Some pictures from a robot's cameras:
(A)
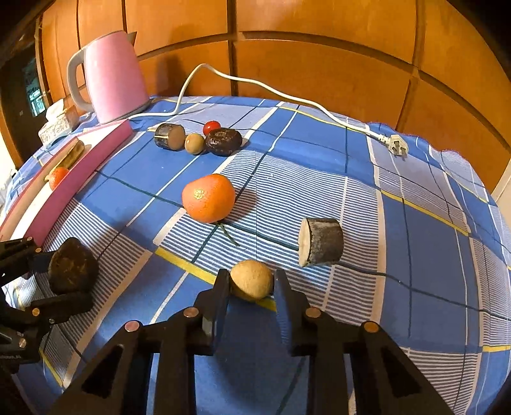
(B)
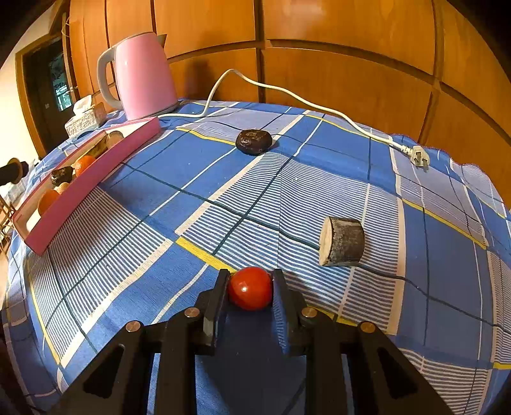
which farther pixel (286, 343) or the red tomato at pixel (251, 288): The red tomato at pixel (251, 288).
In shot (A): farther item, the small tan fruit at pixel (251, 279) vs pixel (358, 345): The small tan fruit at pixel (251, 279).
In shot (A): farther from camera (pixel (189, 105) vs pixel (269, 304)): Pixel (189, 105).
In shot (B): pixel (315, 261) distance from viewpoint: 13.1 cm.
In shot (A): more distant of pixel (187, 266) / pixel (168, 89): Pixel (168, 89).
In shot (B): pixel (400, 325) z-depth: 8.9 cm.
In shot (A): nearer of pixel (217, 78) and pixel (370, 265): Pixel (370, 265).
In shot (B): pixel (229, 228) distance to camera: 15.3 cm.
